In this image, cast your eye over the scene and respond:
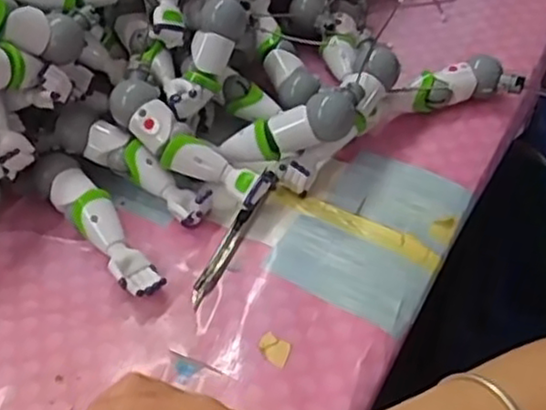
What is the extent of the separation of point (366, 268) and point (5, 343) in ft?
0.799

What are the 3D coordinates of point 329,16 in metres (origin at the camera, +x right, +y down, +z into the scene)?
(0.050, -0.168, 0.619)

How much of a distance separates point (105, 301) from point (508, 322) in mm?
865

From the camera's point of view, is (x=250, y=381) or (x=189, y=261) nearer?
(x=250, y=381)

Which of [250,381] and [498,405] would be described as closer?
[498,405]

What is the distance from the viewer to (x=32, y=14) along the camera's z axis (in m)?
0.479

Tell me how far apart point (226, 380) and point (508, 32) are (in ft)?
1.438

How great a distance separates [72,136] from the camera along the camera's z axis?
0.531 meters

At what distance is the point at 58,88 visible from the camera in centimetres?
49.9

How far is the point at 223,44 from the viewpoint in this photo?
54.3 cm

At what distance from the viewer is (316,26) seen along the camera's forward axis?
0.611 meters

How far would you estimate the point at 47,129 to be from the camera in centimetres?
52.8

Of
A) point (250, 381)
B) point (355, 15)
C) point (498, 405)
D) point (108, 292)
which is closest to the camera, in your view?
point (498, 405)

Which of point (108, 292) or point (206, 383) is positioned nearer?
point (206, 383)

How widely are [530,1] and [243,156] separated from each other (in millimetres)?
370

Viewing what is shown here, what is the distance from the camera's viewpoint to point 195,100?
52.1 centimetres

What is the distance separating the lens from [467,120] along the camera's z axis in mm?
584

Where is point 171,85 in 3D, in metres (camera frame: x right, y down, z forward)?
(-0.076, -0.090, 0.521)

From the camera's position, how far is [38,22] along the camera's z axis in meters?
0.482

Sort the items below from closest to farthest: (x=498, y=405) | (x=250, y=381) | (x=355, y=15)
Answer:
(x=498, y=405), (x=250, y=381), (x=355, y=15)

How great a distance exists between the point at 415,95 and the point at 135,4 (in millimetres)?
236

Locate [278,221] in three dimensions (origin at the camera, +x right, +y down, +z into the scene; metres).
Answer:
(0.004, 0.012, 0.517)

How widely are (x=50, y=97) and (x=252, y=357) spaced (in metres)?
0.231
